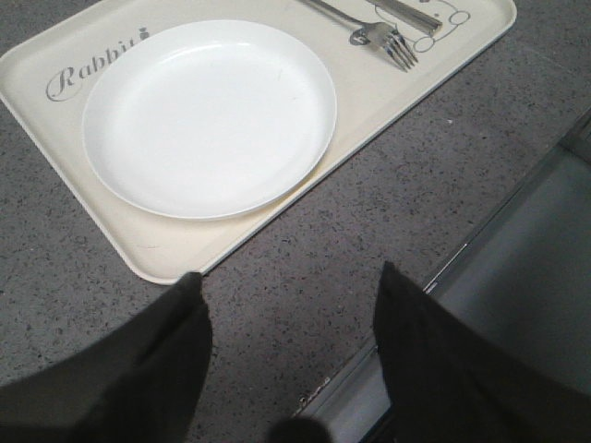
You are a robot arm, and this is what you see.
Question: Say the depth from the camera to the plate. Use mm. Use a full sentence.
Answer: Seen from the camera, the plate lies at a depth of 348 mm.

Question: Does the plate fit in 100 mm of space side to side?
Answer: no

